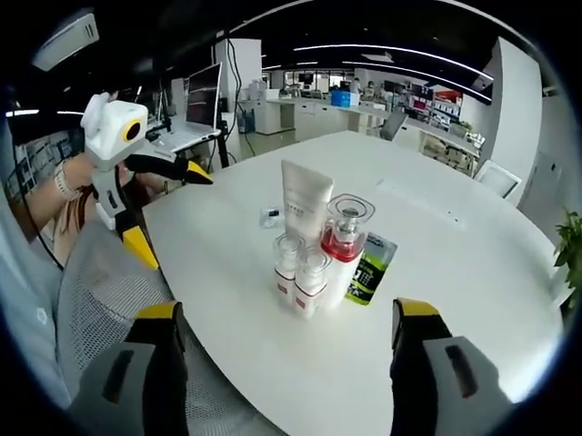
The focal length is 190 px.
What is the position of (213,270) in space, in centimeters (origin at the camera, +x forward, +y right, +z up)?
(30.0, -12.9, -8.9)

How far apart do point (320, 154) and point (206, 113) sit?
45.1 centimetres

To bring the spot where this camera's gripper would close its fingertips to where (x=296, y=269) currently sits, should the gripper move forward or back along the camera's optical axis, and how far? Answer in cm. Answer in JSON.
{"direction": "forward", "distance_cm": 5.3}

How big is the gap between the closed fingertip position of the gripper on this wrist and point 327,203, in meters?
0.08

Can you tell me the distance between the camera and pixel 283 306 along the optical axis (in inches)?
9.88

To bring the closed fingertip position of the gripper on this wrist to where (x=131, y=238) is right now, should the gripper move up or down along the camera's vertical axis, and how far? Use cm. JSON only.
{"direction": "up", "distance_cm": 3.6}

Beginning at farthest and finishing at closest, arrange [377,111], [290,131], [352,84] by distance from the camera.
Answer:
[352,84] → [290,131] → [377,111]

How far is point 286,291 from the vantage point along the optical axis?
0.21m

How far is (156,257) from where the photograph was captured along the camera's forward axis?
0.32 m

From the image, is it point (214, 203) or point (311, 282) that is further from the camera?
point (214, 203)

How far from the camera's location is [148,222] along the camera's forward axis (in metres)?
0.40

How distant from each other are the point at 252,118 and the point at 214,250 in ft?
12.61

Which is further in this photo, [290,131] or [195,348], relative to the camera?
[290,131]

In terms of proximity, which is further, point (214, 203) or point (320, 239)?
point (214, 203)

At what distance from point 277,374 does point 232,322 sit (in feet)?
0.31

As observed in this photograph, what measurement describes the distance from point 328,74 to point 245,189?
5776 mm

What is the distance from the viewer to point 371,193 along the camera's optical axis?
484 mm

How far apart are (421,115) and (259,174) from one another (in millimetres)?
4779

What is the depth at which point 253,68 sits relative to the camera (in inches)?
127.91

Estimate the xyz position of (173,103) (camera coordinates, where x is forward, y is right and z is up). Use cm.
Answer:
(352.2, -289.7, 288.4)

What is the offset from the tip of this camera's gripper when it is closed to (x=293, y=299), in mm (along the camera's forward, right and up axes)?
(88, -6, -42)

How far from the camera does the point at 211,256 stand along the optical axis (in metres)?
0.32

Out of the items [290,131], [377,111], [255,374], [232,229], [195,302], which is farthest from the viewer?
[290,131]

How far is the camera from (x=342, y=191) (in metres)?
0.49

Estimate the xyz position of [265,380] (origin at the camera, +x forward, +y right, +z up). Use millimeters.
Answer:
(166, -28, -194)

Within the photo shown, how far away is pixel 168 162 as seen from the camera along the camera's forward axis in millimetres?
217

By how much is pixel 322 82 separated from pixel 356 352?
5904 millimetres
